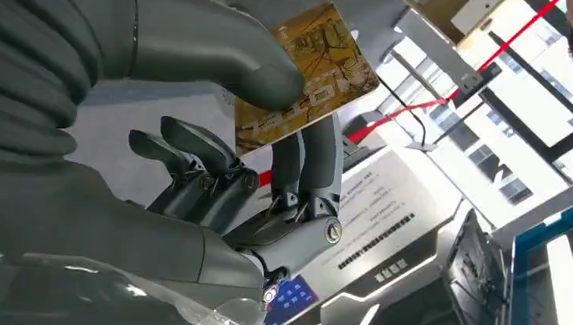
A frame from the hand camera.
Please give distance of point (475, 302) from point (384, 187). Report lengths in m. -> ~2.23 m
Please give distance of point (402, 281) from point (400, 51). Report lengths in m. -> ~3.30 m
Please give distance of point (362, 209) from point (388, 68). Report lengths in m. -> ~1.95 m
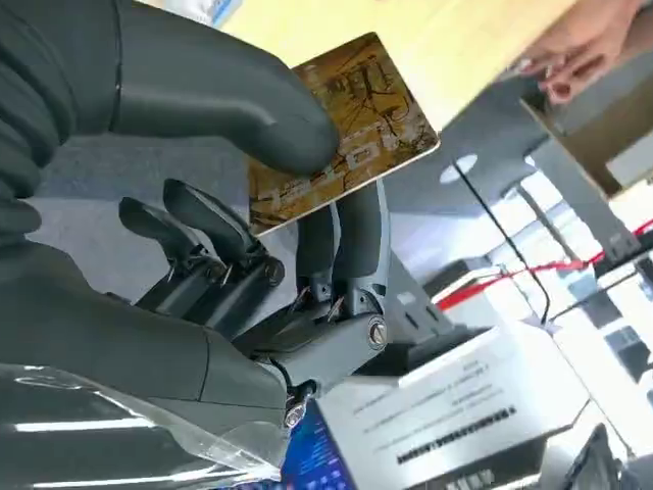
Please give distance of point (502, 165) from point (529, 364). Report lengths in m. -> ~2.06 m
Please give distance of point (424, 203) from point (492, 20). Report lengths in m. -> ~2.62 m
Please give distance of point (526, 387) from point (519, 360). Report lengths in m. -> ~0.26 m
